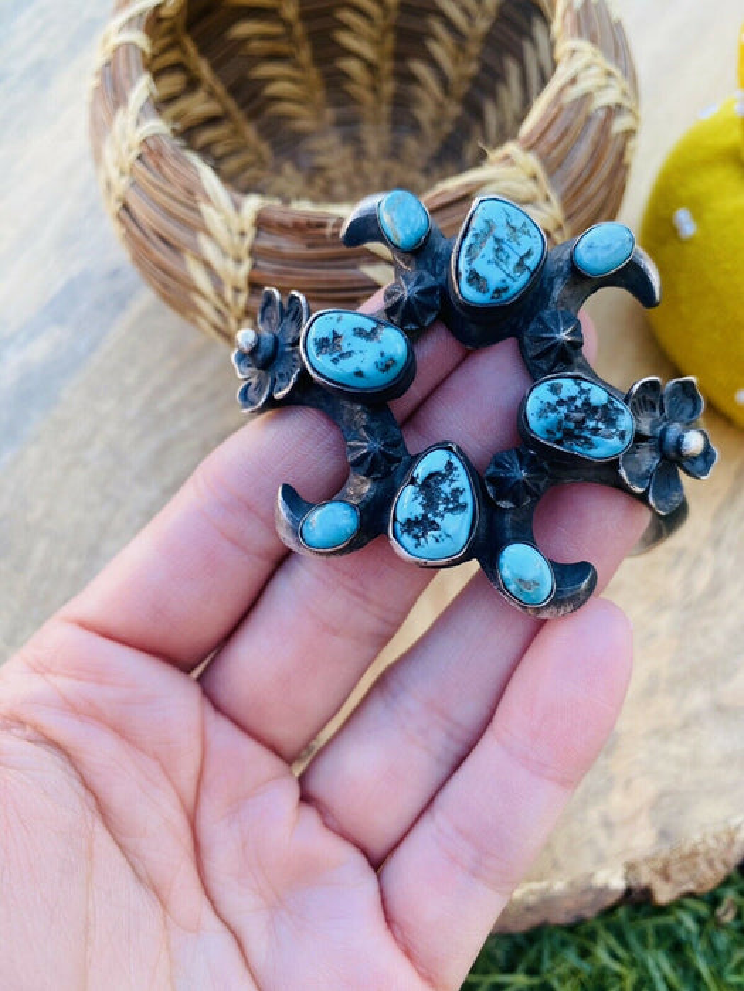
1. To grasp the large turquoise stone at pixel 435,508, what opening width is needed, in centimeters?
About 1.2 centimeters.
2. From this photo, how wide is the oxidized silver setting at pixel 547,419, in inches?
It measures about 2.8 inches.
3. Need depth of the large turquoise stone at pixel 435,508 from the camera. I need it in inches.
Around 8.5 inches.
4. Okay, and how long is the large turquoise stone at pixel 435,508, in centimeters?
1.7 centimeters.
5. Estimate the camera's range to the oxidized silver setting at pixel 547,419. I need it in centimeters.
That's 21.7 centimeters.
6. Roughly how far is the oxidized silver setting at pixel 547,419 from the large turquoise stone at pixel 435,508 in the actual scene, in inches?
Roughly 0.8 inches.
